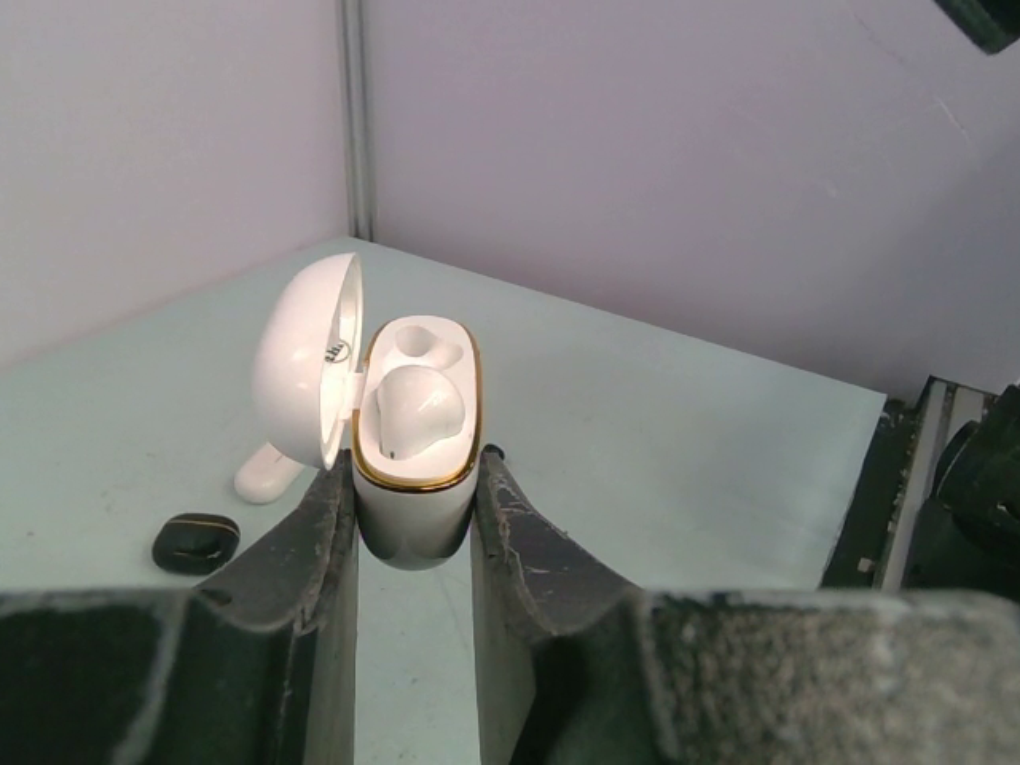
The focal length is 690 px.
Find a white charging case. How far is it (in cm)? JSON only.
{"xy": [316, 386], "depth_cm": 10.8}
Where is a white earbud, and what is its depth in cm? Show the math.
Location: (419, 402)
Opposite edges: (379, 414), (465, 407)
Apparent size = √((465 − 379)² + (414 − 407)²) = 86 px
Physical size ≈ 1.4 cm
Depth = focal length × physical size ÷ apparent size = 690 × 1.4 ÷ 86 = 11.2 cm
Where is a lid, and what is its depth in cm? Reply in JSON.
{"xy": [311, 335], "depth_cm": 11.3}
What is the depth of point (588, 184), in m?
0.780
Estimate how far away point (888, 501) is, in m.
0.524
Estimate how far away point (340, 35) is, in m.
0.869
